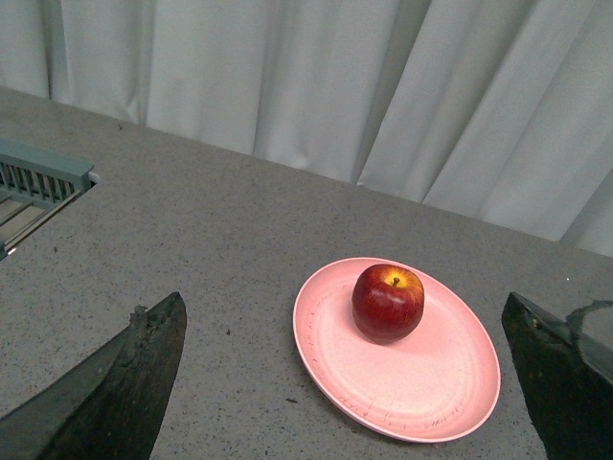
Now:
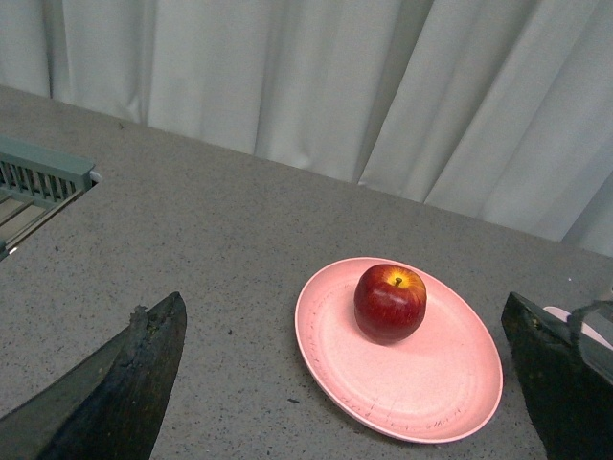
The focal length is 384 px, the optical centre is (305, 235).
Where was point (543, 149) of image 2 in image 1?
[541, 150]
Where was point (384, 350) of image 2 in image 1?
[382, 350]
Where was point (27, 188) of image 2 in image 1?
[26, 189]
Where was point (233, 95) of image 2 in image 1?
[231, 96]
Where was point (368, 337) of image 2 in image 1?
[366, 337]
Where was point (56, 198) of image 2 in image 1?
[54, 199]
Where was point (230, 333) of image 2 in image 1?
[228, 333]
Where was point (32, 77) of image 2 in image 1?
[30, 78]
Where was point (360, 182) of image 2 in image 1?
[359, 182]
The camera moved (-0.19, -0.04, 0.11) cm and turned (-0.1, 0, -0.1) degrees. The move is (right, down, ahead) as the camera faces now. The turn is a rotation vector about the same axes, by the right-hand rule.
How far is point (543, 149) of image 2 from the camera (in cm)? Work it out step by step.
In image 1: (541, 150)
Lens distortion: small
Without the rotation = (541, 150) rotated by (0.1, 0, 0.1) degrees = (541, 150)
Parallax in x = 541 - 543 = -2 px, too small to triangulate
Estimated depth ≈ 61.6 cm
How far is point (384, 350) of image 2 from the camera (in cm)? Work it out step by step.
In image 1: (382, 350)
Lens distortion: small
Without the rotation = (382, 350) rotated by (0.1, 0, 0.1) degrees = (382, 349)
Parallax in x = 382 - 384 = -2 px, too small to triangulate
Estimated depth ≈ 41.0 cm
